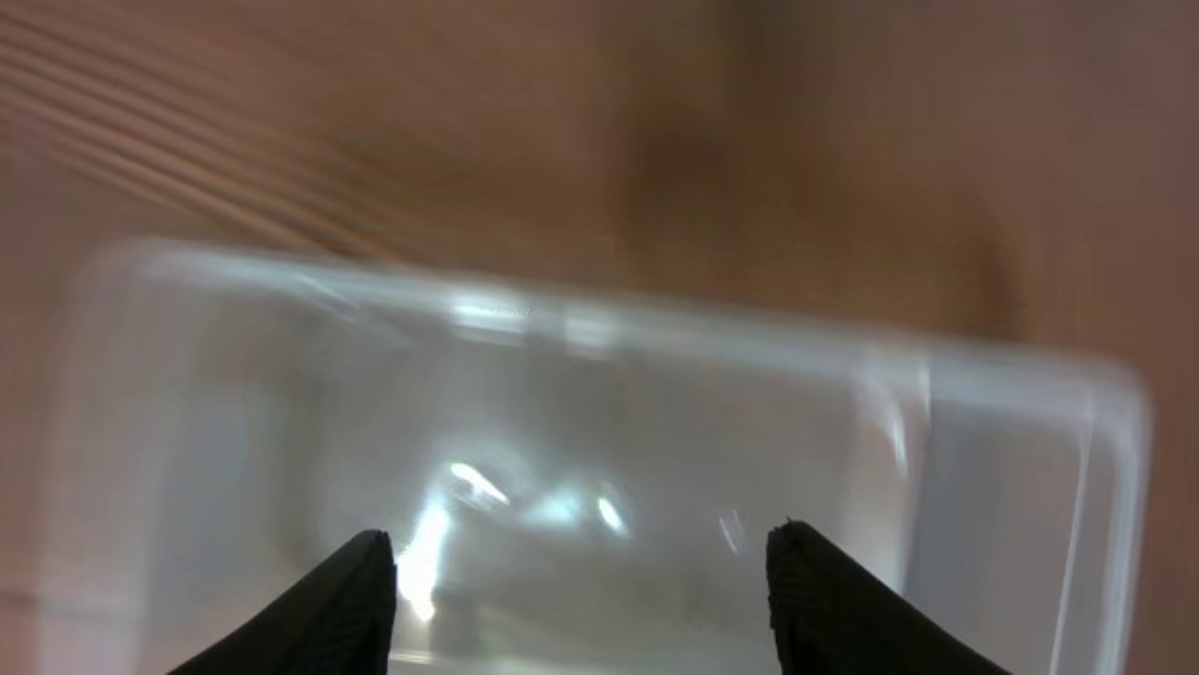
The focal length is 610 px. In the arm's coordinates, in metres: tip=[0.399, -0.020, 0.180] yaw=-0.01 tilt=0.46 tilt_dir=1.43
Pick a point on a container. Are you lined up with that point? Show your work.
Container: pixel (576, 439)
Going straight down, the gripper lands at: (575, 409)
Gap right in the image ≈ 0.000 m
Gap up in the image ≈ -0.014 m
Image right, in the arm's axes = (cos(yaw), sin(yaw)) = (cos(-0.01), sin(-0.01)) = (1.000, -0.010)
Image up, in the arm's axes = (-sin(yaw), cos(yaw)) = (0.010, 1.000)
Move = gap right * image right + gap up * image up = 0.000 * (1.000, -0.010) + (-0.014) * (0.010, 1.000) = (0.000, -0.014) m
Target = tip + move = (0.399, -0.020) + (0.000, -0.014) = (0.399, -0.034) m
Distance to move = sqrt(0.000^2 + (-0.014)^2) = 0.014 m
Lined up (within 0.02 m)? 0.014 < 0.02, so yes
